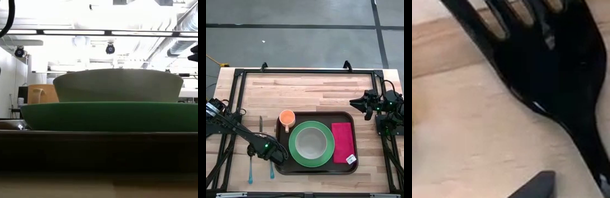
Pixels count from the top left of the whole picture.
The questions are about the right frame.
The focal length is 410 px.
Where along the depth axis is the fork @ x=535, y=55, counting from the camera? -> Looks like 3.6 inches.
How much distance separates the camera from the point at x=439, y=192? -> It's 4.5 inches away.
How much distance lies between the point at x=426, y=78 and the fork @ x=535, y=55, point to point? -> The distance is about 1.1 inches.
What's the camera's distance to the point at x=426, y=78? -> 4.0 inches or so.
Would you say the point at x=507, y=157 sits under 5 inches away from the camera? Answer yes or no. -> yes
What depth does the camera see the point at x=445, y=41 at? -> Looks like 3.8 inches.
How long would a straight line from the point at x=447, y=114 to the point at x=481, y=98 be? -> approx 0.4 inches
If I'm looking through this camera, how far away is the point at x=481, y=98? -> Approximately 3.9 inches.
